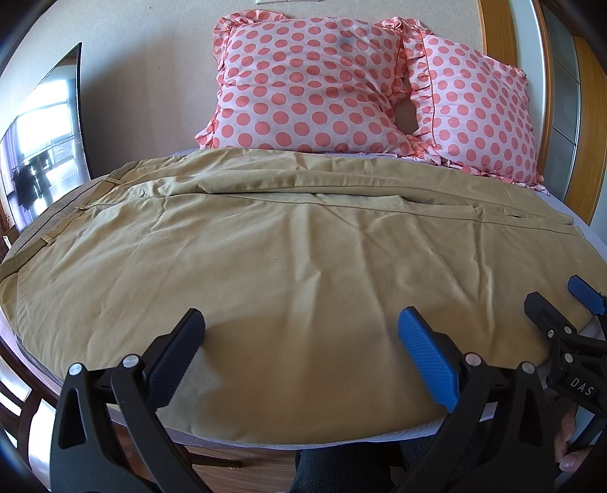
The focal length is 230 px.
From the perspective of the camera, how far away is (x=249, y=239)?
186 millimetres

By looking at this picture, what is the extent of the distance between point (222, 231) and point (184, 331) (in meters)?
0.118

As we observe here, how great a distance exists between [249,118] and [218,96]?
0.537 ft

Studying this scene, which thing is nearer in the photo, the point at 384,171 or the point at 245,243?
the point at 245,243

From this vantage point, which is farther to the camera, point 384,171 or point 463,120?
point 463,120

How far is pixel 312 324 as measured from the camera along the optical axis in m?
0.125

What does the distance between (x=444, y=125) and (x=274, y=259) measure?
1.620 ft

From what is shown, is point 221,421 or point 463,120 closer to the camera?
point 221,421

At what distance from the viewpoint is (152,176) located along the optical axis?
30.8 cm

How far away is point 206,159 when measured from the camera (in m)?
0.365

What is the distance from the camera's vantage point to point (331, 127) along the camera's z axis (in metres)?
0.394

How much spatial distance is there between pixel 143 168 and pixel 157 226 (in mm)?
286

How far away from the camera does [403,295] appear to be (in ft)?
0.456

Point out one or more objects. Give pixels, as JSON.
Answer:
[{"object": "dark screen", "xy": [46, 144]}]

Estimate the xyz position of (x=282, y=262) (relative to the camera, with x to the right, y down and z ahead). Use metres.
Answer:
(-0.015, 0.011, 0.165)

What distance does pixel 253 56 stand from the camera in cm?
37.3

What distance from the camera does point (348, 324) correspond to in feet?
0.407

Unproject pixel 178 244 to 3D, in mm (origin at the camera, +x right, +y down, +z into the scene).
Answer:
(-105, -3, 176)
